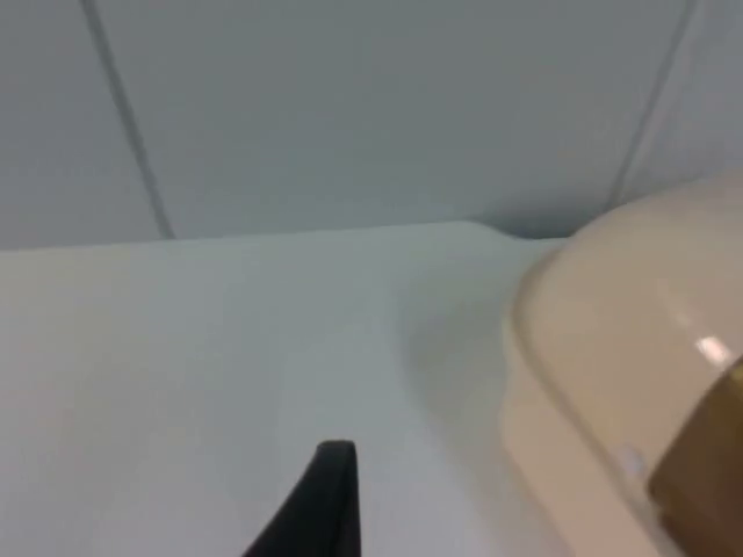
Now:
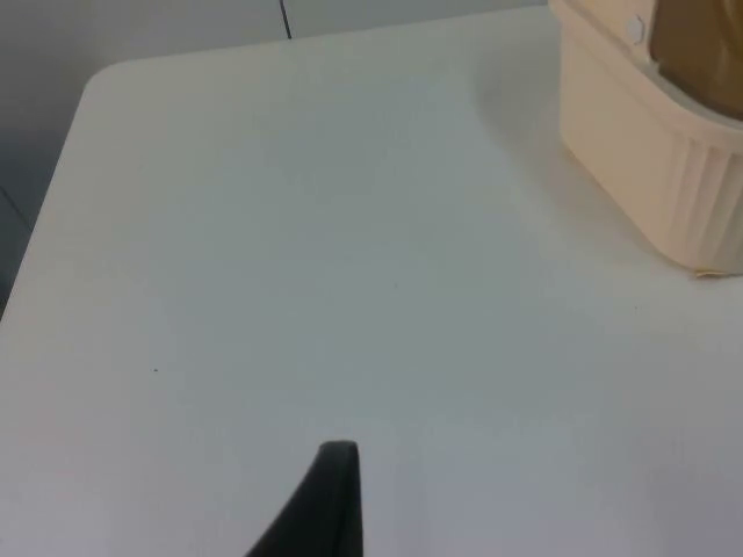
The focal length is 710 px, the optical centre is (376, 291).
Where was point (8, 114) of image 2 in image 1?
out of view
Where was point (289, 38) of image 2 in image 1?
[167, 238]
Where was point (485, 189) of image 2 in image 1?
[418, 523]
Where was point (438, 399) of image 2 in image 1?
out of view
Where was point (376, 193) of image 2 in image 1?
hidden
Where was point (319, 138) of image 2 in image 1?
[208, 419]
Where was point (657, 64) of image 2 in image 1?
[659, 507]
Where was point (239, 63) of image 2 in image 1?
[103, 275]
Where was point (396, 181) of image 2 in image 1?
hidden
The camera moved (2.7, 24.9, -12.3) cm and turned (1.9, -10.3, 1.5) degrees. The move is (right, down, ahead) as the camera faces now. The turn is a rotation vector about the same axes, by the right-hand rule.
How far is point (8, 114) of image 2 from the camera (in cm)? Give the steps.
Match in image 1: out of view, so can't triangulate
Depth by eye ~ 80.9 cm
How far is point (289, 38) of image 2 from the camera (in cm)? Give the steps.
Match in image 1: (167, 238)
Lens distortion: small
Without the rotation = (167, 238) rotated by (-1.9, 10.3, -1.5) degrees = (299, 267)
Disparity in y = 267 - 38 = 229 px
Pixels from centre = 267 - 291 = -24 px
Depth = (focal length * move down - pixels from centre * move ahead) / disparity = (710 * 24.9 - (-24) * (-12.3)) / 229 = (17679 - 295.2) / 229 = 17383.8 / 229 = 75.9 cm
